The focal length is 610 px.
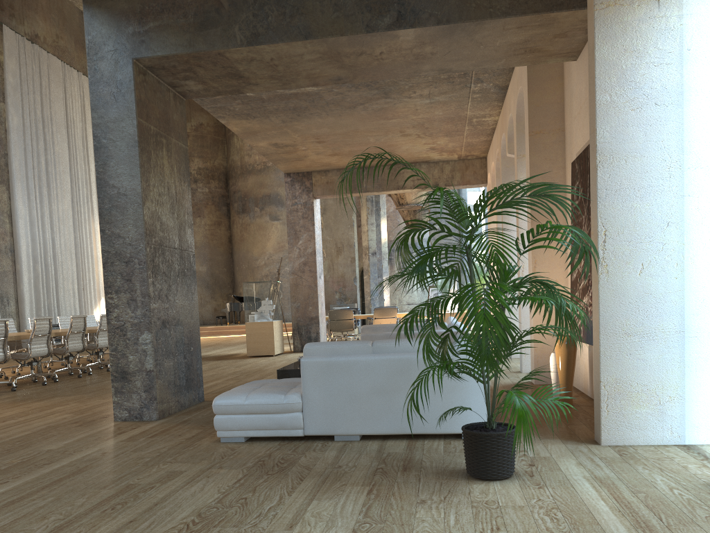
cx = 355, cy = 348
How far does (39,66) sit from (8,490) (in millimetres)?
17729

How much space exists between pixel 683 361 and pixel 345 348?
2.26m

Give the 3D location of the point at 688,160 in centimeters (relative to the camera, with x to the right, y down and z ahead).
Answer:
(1809, -1021, 3308)

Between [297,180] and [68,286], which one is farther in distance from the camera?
[68,286]

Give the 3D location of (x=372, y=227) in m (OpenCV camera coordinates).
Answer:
(0.55, -3.77, 19.03)

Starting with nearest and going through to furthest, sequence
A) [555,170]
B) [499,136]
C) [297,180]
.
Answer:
[555,170] < [499,136] < [297,180]

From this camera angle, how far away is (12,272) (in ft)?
52.9

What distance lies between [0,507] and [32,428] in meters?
2.53

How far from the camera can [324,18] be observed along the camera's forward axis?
517cm

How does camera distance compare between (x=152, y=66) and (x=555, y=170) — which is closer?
(x=152, y=66)

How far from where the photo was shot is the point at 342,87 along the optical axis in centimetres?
806

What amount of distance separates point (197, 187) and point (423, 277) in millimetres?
26435

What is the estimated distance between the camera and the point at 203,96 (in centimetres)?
647

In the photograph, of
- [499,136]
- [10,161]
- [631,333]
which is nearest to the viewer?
[631,333]

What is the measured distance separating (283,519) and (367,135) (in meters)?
8.77

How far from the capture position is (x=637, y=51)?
148 inches

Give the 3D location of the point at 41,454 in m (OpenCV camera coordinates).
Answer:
(-2.30, 0.77, 4.49)

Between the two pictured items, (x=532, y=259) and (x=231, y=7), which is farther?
(x=532, y=259)

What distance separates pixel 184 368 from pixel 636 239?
14.4 ft

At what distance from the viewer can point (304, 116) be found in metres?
9.22

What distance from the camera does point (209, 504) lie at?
10.3 ft

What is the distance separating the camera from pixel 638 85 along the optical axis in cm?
378

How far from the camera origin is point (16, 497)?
343cm
